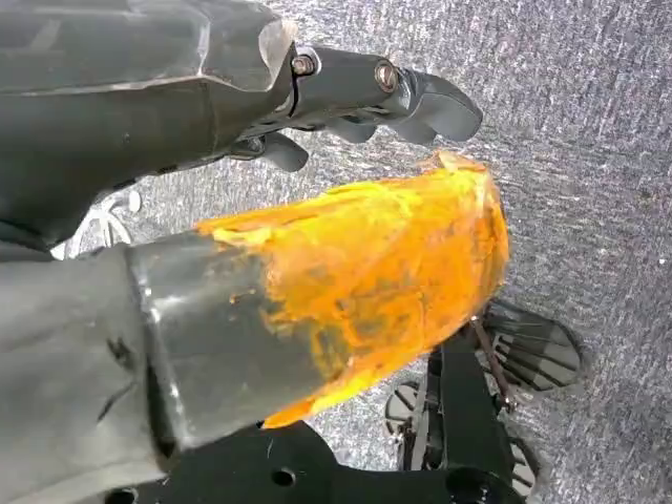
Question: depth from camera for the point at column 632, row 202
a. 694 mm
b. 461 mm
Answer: b.

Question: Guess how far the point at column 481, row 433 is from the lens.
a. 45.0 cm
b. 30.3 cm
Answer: b.

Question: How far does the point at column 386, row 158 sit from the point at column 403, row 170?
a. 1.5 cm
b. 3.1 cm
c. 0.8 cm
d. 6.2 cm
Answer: b.

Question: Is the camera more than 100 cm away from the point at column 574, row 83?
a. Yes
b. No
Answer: b.

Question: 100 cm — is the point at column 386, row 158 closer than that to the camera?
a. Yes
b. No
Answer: a.

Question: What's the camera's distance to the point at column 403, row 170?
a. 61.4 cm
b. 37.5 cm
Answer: a.

